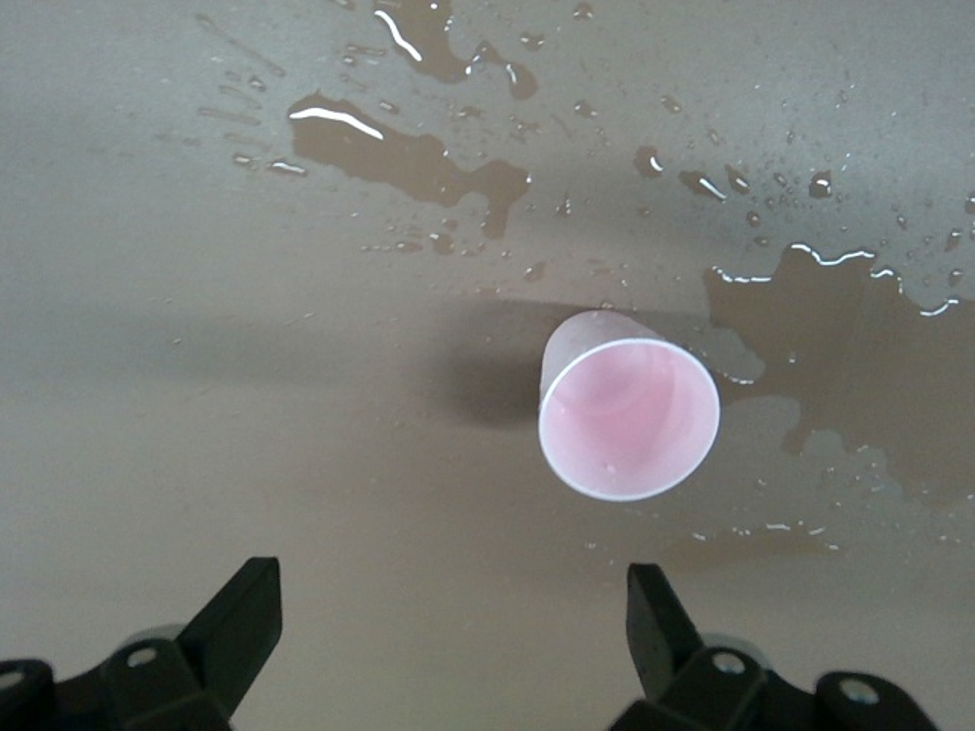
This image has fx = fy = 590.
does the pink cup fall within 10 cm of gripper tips no
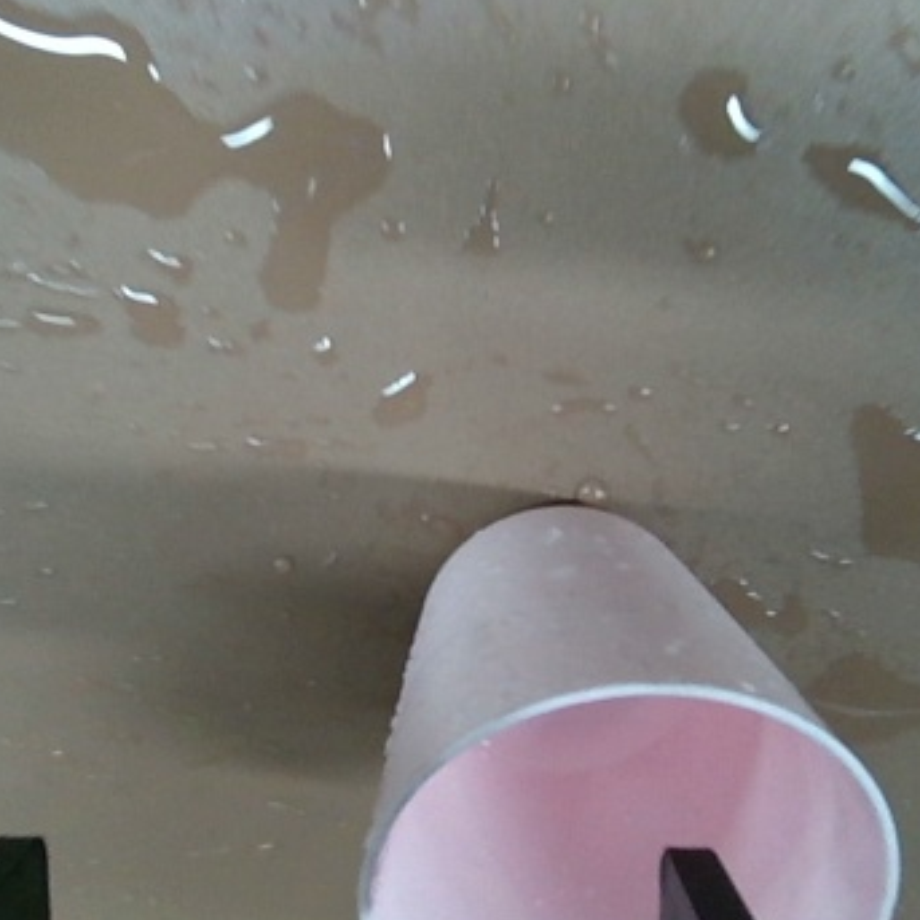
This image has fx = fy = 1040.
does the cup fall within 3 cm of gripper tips no
